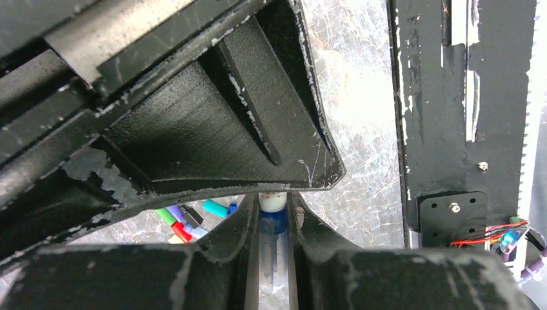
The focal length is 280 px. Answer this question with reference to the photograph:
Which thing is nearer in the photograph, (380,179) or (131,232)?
(380,179)

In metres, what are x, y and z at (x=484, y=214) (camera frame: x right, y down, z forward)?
(0.234, 0.066, 0.312)

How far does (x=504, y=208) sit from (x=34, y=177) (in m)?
0.397

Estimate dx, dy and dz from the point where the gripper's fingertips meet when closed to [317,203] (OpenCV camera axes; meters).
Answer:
(0.049, 0.039, 0.185)

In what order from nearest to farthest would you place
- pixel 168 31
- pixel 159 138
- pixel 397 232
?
pixel 168 31 → pixel 159 138 → pixel 397 232

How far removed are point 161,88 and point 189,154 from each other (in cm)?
1.9

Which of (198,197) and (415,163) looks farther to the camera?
(415,163)

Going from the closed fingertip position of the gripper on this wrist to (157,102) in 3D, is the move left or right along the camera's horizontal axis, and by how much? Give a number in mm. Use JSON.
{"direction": "left", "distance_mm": 29}

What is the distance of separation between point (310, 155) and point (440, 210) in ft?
0.921

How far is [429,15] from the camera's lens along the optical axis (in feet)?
0.822

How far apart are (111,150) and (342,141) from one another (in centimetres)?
26.2

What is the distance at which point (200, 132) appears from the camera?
0.079m

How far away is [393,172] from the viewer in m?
0.310

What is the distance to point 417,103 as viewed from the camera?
28.0 centimetres

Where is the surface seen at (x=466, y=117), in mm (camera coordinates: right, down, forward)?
(189, -38, 277)

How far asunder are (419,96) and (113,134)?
283 mm

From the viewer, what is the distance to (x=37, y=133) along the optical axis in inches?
1.82

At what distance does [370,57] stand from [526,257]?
30.5cm

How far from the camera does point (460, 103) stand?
0.275 meters

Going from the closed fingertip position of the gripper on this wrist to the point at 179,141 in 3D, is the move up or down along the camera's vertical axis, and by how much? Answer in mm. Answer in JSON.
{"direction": "up", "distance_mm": 22}

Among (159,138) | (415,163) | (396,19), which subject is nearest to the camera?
(159,138)

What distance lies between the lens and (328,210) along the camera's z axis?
0.336 meters

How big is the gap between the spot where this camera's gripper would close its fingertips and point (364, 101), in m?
0.179

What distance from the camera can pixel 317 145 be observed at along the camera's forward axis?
0.344ft

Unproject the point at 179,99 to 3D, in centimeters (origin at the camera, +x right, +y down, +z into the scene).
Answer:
(-2.6, -1.5, 7.4)

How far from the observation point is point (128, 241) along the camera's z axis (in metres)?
0.388

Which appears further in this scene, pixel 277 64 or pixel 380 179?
pixel 380 179
